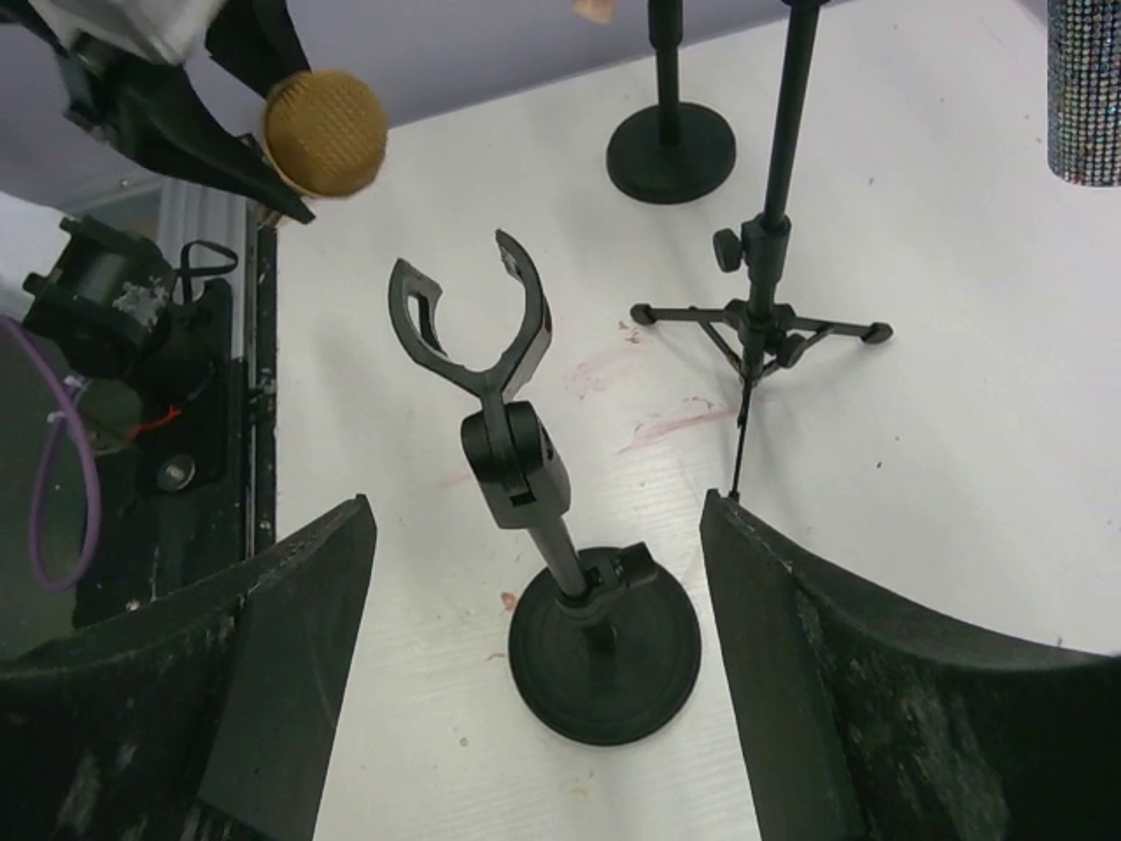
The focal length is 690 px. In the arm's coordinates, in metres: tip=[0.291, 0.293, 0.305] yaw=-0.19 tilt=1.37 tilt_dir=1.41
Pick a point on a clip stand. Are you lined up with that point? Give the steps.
Clip stand: pixel (598, 608)
Where the gripper would land if it went straight down: (621, 692)
Gap right in the image ≈ -0.003 m
Gap up in the image ≈ 0.020 m
Image right, in the arm's axes = (cos(yaw), sin(yaw)) = (cos(-0.19), sin(-0.19)) = (0.982, -0.189)
Image up, in the arm's axes = (-sin(yaw), cos(yaw)) = (0.189, 0.982)
Move = gap right × image right + gap up × image up = -0.003 × (0.982, -0.189) + 0.020 × (0.189, 0.982) = (0.001, 0.020) m
New position = tip + move = (0.291, 0.293) + (0.001, 0.020) = (0.292, 0.313) m
Distance to move = √(0.001² + 0.020²) = 0.02002 m
Lined up (within 0.02 m)? 0.02002 ≥ 0.02, so no
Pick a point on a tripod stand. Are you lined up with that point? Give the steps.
Tripod stand: pixel (768, 328)
Where the gripper would land if it went straight down: (621, 692)
Gap right in the image ≈ 0.098 m
Gap up in the image ≈ 0.187 m
Image right, in the arm's axes = (cos(yaw), sin(yaw)) = (cos(-0.19), sin(-0.19)) = (0.982, -0.189)
Image up, in the arm's axes = (-sin(yaw), cos(yaw)) = (0.189, 0.982)
Move = gap right × image right + gap up × image up = 0.098 × (0.982, -0.189) + 0.187 × (0.189, 0.982) = (0.132, 0.165) m
New position = tip + move = (0.291, 0.293) + (0.132, 0.165) = (0.423, 0.458) m
Distance to move = √(0.132² + 0.165²) = 0.211 m
Lined up (within 0.02 m)? 0.211 ≥ 0.02, so no
